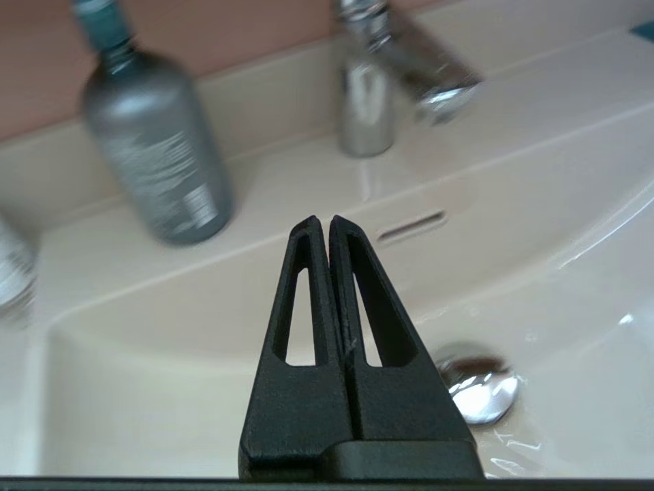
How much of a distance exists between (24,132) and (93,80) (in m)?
0.149

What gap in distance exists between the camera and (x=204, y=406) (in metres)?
0.362

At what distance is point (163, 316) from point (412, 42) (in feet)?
0.907

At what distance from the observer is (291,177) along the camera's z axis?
0.407 metres

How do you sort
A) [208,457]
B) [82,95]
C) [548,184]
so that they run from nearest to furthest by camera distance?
[82,95] < [208,457] < [548,184]

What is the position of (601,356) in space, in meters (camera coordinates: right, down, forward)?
(0.221, 0.091, 0.374)

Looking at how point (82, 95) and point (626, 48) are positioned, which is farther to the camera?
point (626, 48)

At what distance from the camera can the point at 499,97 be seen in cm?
43.8

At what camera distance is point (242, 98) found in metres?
0.389

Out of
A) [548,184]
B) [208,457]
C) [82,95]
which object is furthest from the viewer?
[548,184]

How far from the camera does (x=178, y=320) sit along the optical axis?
36.1cm

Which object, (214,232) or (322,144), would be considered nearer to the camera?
(214,232)

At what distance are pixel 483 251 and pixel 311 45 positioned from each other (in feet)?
0.795

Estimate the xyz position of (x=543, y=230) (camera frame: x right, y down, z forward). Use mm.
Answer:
(199, -14, 428)

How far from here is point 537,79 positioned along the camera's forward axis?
0.447m

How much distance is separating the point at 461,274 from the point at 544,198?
0.325 feet

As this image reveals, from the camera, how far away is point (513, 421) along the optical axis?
1.172ft

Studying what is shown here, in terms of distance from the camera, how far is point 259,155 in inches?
16.84

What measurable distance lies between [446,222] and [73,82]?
336mm

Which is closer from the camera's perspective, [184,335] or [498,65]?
[184,335]

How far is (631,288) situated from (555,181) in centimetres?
11.1

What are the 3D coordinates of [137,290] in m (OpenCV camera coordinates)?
(-0.154, 0.037, 0.342)

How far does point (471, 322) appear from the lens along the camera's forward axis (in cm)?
41.6
